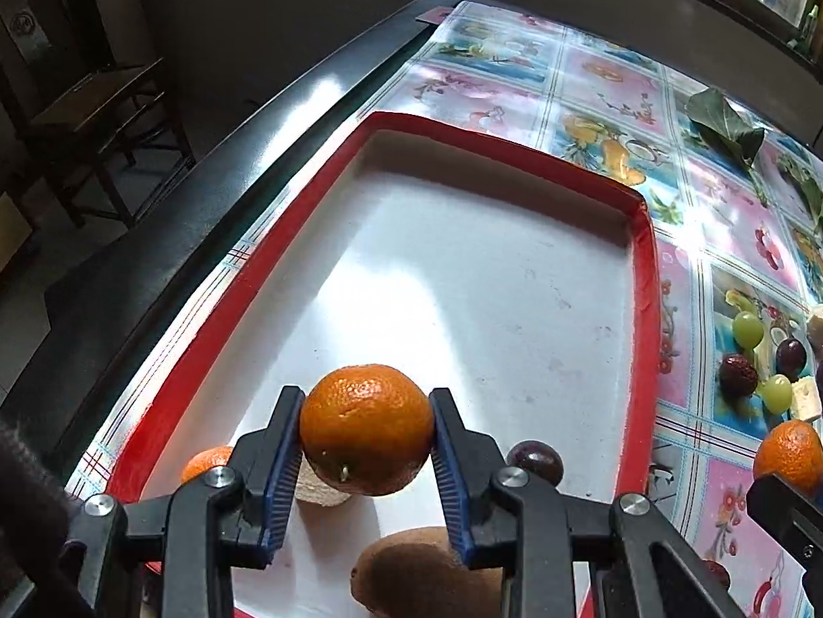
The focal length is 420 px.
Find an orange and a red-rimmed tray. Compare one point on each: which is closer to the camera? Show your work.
Orange: at (366, 429), depth ≈ 9.5 cm
Red-rimmed tray: at (649, 307), depth ≈ 18.7 cm
Comparison: 9.5 < 18.7
Closer: orange
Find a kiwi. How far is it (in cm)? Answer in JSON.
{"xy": [426, 587], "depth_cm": 10.7}
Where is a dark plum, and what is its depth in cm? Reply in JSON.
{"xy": [537, 460], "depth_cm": 14.5}
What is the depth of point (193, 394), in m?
0.179
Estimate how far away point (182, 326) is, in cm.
21.4
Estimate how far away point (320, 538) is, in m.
0.151
